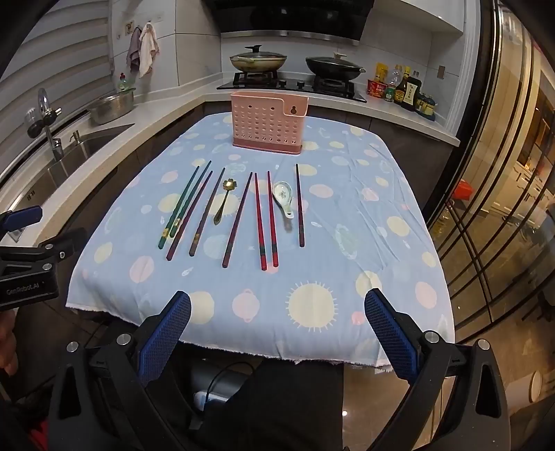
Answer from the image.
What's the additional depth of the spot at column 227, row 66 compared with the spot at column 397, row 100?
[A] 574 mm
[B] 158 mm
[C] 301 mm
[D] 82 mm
B
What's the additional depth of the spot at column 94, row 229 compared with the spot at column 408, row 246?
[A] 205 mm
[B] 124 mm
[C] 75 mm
C
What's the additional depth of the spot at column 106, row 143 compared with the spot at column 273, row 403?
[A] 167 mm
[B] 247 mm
B
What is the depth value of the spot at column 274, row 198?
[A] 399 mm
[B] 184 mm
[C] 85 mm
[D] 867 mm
A
